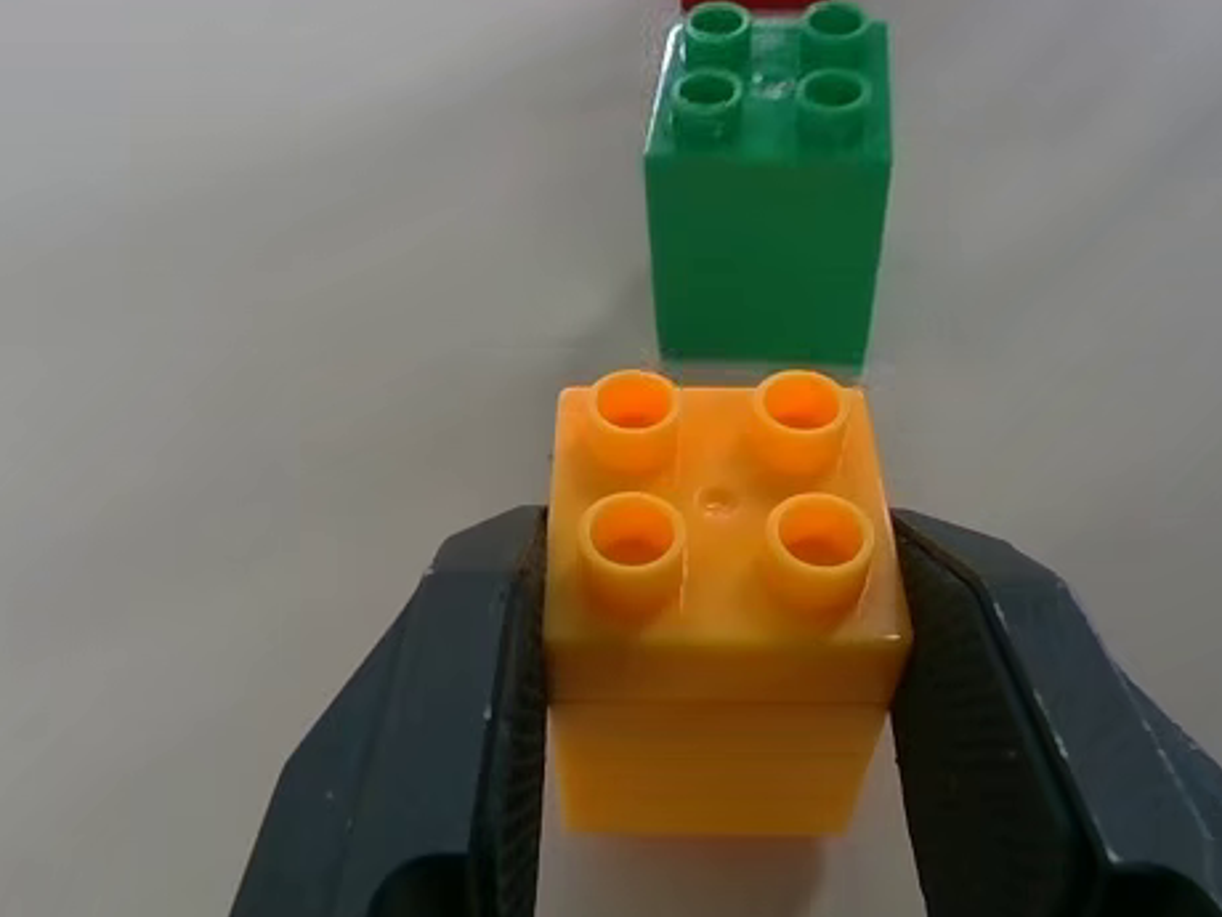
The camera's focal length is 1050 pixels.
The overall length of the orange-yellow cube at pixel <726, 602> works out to 4.4 cm.
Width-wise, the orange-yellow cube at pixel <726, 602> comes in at 3.0 cm.
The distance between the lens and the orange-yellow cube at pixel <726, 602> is 8.7 cm.
